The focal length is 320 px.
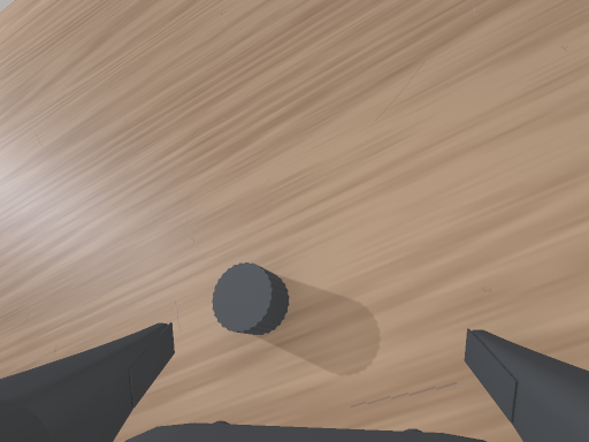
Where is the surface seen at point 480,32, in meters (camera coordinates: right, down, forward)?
(0.103, -0.104, 0.179)

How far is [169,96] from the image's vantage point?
0.896 ft

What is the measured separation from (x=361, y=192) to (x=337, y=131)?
44 millimetres

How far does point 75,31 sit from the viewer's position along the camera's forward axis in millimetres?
409

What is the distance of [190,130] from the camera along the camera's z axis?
24.5 cm

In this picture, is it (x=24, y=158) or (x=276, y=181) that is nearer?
(x=276, y=181)

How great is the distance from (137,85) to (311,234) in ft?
0.79

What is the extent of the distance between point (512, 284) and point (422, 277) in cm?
3.3

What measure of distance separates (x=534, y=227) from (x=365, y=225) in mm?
70

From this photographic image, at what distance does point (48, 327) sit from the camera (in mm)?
224

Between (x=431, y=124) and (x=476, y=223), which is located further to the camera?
(x=431, y=124)

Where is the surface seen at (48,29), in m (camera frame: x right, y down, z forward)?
(-0.342, -0.267, 0.449)

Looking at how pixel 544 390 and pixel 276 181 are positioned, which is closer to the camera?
pixel 544 390

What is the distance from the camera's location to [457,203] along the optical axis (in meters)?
0.15

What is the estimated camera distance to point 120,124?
28.6 cm

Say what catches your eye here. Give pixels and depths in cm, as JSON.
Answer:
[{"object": "cap", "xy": [250, 299], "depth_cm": 14.9}]

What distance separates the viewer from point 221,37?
0.905ft

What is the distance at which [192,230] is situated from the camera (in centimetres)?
20.6
